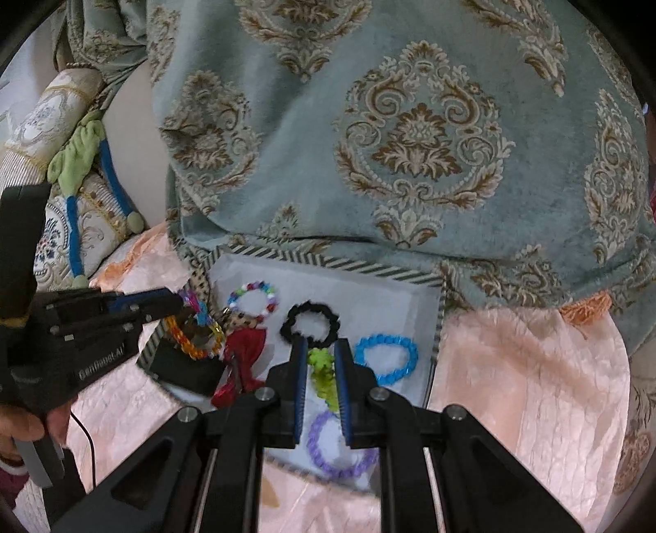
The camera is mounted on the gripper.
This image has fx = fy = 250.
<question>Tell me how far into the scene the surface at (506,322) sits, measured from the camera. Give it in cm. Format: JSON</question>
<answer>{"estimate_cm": 20.8}</answer>
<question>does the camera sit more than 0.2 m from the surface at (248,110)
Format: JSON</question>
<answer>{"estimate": true}</answer>
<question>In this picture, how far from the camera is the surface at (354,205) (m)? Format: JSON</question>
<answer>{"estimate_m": 0.291}</answer>
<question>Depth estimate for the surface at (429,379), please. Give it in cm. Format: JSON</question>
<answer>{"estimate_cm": 19.2}</answer>
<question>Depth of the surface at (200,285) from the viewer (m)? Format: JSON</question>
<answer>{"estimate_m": 0.319}</answer>
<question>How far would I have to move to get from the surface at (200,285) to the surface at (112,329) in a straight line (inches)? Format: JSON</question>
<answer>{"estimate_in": 8.7}</answer>
